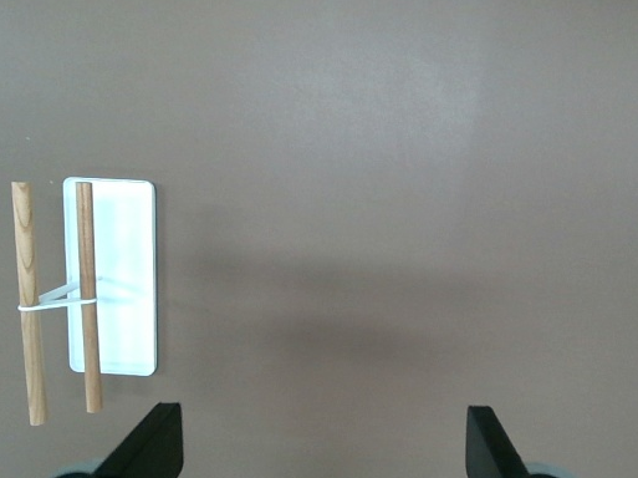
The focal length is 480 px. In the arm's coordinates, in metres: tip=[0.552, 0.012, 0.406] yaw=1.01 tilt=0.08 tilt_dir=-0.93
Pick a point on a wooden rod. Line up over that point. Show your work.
Wooden rod: at (23, 197)
Spot straight below the gripper: (358, 230)
Error right in the image: about -0.278 m
Error up in the image: about 0.058 m
Image right, in the arm's axes = (cos(yaw), sin(yaw)) = (cos(1.01), sin(1.01)) = (0.532, 0.847)
Image up, in the arm's axes = (-sin(yaw), cos(yaw)) = (-0.847, 0.532)
Move = error right * image right + error up * image up = -0.278 * (0.532, 0.847) + 0.058 * (-0.847, 0.532) = (-0.197, -0.205) m
Goal = tip + move = (0.552, 0.012) + (-0.197, -0.205) = (0.355, -0.193) m
Length of the move = sqrt((-0.197)^2 + (-0.205)^2) = 0.284 m
Already lined up (within 0.02 m)? 0.284 >= 0.02, so no
